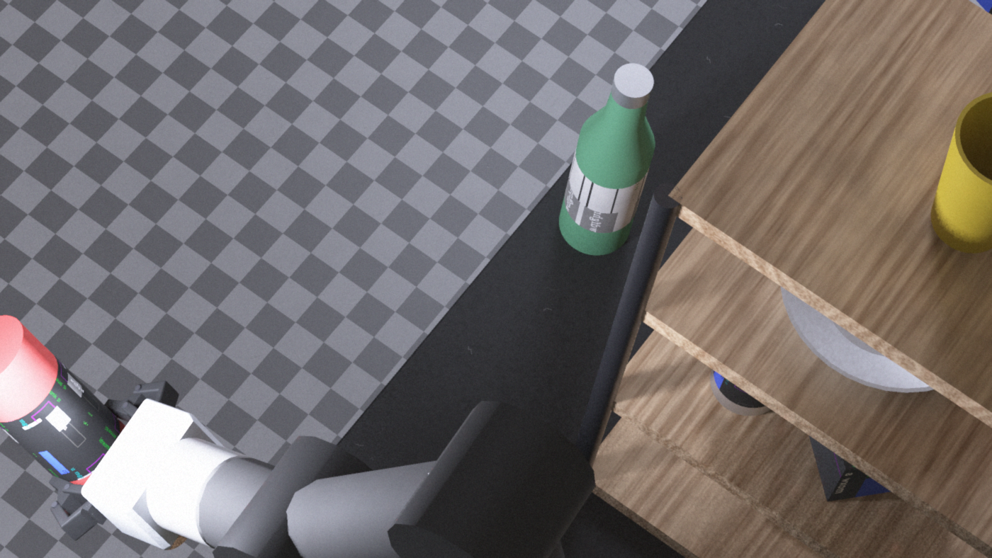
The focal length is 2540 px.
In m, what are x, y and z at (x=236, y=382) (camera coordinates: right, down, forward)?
(-0.289, 0.115, 2.826)

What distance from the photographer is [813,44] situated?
5.404 ft

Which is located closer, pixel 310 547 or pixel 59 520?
pixel 310 547

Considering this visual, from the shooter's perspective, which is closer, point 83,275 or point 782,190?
point 782,190

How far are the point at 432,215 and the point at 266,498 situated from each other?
1363 mm

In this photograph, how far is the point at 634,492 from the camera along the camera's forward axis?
6.538 feet

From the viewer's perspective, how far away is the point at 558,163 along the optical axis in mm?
2990

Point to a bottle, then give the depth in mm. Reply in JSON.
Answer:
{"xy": [52, 409], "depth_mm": 1717}

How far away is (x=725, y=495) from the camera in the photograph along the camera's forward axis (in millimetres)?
1999

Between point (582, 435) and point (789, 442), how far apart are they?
16.2 centimetres

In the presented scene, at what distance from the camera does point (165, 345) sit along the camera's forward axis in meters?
2.838

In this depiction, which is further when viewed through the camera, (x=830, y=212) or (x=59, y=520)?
(x=59, y=520)

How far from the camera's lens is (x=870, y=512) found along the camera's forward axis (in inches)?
72.33

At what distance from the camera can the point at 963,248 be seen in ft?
5.197

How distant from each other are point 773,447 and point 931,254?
1.013ft

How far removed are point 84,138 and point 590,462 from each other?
1172 millimetres

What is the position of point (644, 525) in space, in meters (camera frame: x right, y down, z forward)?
(0.116, 0.194, 1.993)

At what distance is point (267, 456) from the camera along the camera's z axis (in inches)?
109.85
